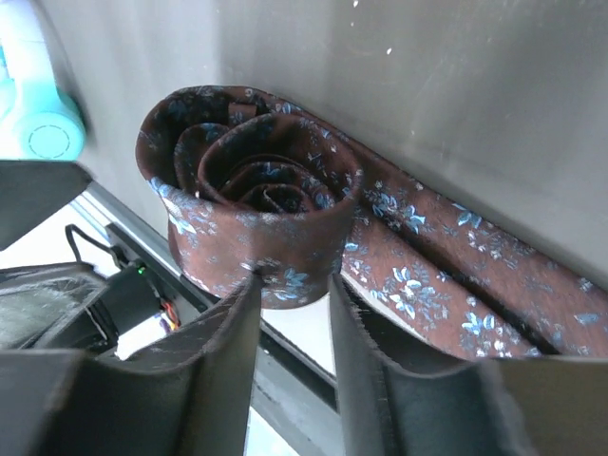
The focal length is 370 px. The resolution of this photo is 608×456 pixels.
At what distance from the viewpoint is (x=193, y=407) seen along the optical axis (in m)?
0.052

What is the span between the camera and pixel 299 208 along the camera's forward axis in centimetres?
16.3

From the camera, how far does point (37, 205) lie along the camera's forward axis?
7.08 inches

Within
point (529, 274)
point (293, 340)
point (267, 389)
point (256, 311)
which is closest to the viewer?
point (256, 311)

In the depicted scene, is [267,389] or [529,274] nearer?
[529,274]

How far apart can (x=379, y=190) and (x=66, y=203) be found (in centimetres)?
15.5

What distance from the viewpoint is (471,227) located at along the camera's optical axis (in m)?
0.140

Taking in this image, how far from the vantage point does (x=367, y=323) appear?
3.68 inches

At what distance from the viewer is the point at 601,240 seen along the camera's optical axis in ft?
0.372

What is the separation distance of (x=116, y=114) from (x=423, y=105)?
0.905ft

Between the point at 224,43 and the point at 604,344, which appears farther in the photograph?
the point at 224,43

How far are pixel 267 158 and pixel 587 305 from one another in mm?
133

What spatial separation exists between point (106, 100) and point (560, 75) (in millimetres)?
326

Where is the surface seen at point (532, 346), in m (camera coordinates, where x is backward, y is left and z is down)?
(-0.134, -0.083, 0.042)

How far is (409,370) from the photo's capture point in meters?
0.062

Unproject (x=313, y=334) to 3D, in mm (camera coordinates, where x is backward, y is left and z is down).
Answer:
(-256, -6, 71)

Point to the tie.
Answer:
(257, 189)

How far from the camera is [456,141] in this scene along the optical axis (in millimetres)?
130
